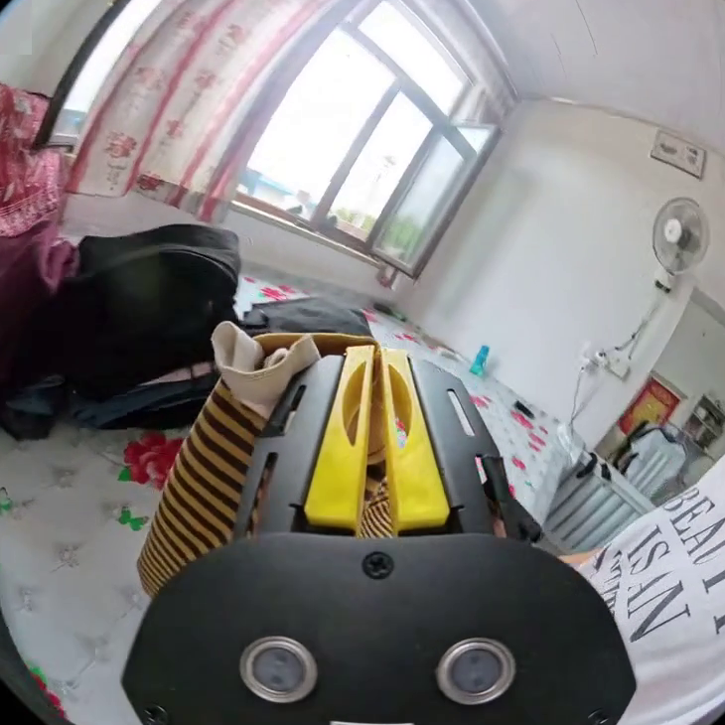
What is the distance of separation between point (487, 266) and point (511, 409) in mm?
998

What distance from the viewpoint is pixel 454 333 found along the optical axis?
6.557 ft

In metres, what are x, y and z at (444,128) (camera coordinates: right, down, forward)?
(0.589, -1.779, 1.603)

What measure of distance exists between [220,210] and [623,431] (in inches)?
114.07

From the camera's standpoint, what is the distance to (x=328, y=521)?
6.3cm

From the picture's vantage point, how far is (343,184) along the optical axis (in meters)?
1.760

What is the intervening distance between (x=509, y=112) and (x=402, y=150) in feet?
3.090

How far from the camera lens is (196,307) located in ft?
1.409

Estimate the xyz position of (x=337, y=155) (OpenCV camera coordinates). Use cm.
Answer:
(-20.4, -141.9, 160.5)

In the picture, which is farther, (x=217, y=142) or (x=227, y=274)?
(x=217, y=142)

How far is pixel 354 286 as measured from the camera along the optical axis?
2024 millimetres

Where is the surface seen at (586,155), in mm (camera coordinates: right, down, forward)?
(1495, -1402, 1158)

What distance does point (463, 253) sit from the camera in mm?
1862

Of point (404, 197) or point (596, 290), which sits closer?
point (596, 290)

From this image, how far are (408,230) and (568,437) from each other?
187.8cm

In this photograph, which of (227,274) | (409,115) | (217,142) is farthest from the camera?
(409,115)

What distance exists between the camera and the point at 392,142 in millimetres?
1653

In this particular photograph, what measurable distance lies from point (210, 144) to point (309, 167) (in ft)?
2.360

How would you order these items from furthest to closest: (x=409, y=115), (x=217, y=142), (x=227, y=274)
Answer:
(x=409, y=115), (x=217, y=142), (x=227, y=274)

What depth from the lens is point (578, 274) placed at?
137.5 cm

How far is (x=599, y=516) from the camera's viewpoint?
51.20 inches

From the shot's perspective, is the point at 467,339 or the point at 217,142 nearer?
the point at 217,142

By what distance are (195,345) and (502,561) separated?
539mm
